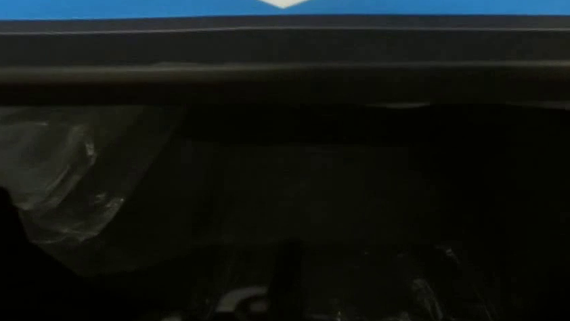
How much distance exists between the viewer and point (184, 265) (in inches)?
19.72

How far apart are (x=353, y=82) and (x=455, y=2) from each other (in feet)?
0.158

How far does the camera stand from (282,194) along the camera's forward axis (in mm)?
578

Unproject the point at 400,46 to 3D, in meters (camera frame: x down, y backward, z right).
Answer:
(-0.039, -0.168, 0.039)

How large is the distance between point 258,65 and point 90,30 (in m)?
0.065

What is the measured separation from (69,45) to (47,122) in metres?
0.110

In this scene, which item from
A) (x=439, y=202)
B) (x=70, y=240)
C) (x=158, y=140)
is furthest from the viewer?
(x=439, y=202)

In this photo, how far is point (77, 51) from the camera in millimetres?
186

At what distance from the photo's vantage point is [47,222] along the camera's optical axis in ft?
1.085

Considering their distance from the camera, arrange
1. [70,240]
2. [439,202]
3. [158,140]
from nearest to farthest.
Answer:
1. [70,240]
2. [158,140]
3. [439,202]

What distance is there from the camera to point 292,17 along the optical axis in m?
0.181

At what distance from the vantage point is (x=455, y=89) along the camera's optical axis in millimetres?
167

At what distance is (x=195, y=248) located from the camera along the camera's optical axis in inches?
20.71

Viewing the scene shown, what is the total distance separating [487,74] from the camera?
0.161 metres

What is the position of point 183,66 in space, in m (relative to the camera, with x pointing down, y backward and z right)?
(-0.032, -0.177, -0.034)

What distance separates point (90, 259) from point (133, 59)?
0.754ft

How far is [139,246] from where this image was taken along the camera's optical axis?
0.406 meters

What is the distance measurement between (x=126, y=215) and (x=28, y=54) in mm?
198

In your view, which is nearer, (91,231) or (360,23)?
(360,23)

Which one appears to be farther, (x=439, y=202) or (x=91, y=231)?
(x=439, y=202)

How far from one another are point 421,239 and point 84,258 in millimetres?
334

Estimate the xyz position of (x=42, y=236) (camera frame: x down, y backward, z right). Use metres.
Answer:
(0.049, -0.337, -0.154)

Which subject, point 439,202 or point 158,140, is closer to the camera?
point 158,140
